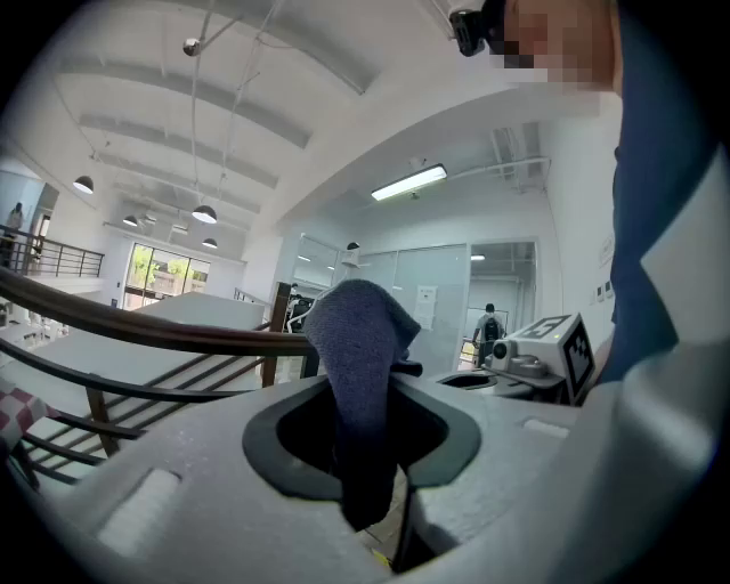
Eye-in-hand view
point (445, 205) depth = 2.65 m
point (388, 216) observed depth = 3.51 m
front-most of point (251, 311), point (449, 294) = point (251, 311)
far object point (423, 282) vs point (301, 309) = point (301, 309)
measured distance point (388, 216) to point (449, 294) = 2.14 m
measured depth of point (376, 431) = 0.08 m
